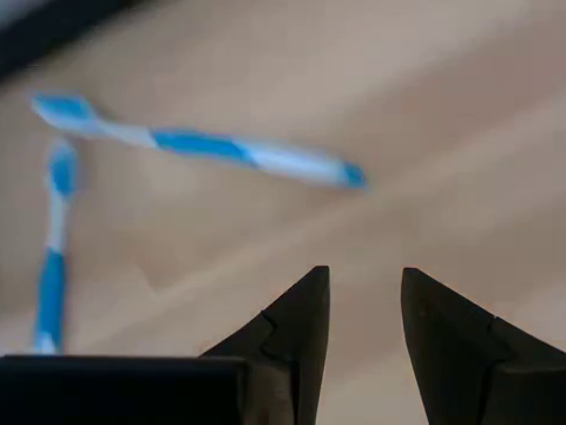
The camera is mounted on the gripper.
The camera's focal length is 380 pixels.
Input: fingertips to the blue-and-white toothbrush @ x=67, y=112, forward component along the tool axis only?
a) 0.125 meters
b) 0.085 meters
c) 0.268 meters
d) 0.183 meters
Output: a
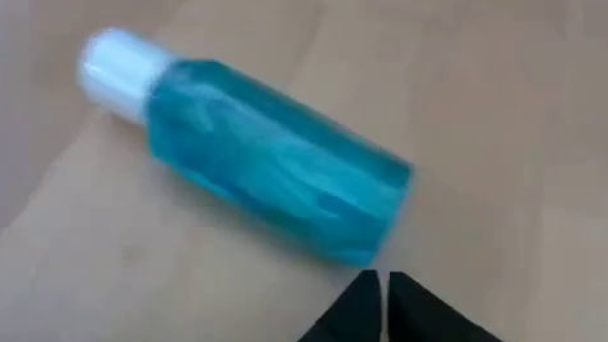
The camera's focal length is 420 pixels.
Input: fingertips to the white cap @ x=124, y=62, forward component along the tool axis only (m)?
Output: 0.017 meters.
